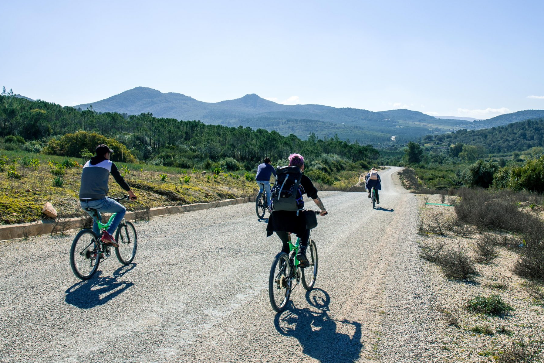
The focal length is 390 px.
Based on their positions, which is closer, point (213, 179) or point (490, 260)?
point (490, 260)

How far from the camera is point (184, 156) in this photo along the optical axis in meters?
50.1

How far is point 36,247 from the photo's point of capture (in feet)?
25.7

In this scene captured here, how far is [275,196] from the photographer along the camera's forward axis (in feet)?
16.5

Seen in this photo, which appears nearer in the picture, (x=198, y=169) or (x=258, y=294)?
(x=258, y=294)

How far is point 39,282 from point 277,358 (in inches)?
156

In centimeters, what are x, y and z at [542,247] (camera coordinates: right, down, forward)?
(656, 161, 899)

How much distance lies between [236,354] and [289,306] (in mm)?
1587

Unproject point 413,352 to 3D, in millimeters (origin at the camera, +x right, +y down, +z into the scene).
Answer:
(1504, 1811, 4051)

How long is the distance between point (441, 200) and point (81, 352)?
24559 mm

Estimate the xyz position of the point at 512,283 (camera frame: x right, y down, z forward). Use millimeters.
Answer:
(4319, 1836, 6694)

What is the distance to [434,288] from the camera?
6364 mm

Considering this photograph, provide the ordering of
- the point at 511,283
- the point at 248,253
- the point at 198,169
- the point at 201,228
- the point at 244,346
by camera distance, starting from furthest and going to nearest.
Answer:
the point at 198,169
the point at 201,228
the point at 248,253
the point at 511,283
the point at 244,346

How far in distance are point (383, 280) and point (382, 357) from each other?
9.61 ft

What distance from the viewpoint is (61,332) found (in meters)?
4.28

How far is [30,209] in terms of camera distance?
31.0 ft

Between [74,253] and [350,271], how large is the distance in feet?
15.1

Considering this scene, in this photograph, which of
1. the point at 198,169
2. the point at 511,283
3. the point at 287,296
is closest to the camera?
the point at 287,296

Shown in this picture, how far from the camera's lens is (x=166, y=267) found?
6.92 metres

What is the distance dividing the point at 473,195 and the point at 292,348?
68.4 feet

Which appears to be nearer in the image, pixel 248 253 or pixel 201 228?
pixel 248 253

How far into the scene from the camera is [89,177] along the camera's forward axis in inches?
244

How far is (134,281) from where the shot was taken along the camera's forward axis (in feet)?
20.0
